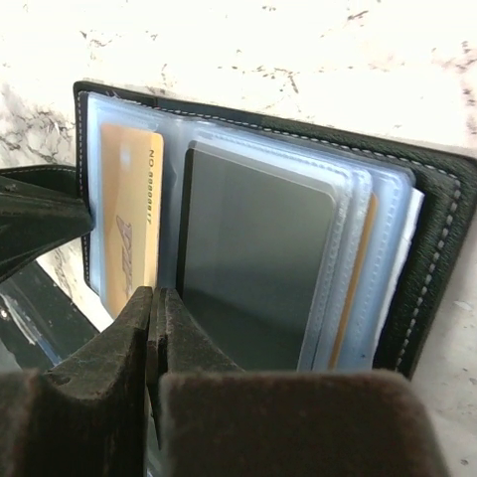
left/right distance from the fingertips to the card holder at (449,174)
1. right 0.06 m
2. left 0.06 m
1
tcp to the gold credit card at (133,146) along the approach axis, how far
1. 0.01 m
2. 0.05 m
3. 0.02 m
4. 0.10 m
2
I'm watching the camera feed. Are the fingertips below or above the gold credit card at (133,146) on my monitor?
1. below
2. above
1
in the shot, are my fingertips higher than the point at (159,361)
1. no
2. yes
2
